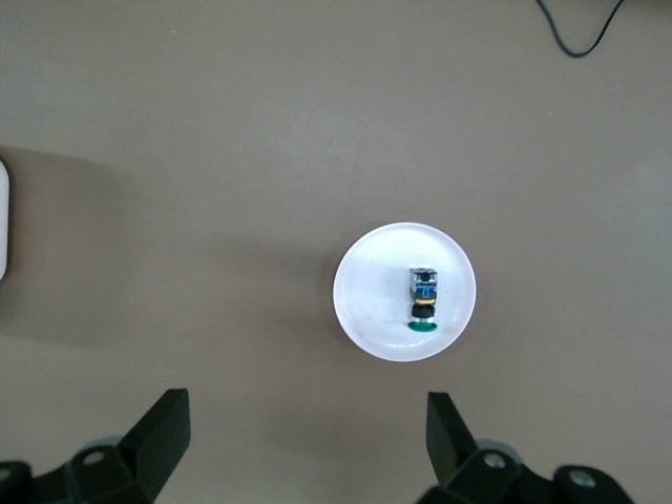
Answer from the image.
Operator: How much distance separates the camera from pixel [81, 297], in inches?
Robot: 22.0
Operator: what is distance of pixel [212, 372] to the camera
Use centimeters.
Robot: 57.0
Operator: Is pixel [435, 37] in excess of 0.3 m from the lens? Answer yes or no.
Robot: yes
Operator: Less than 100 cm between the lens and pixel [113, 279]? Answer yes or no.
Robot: yes
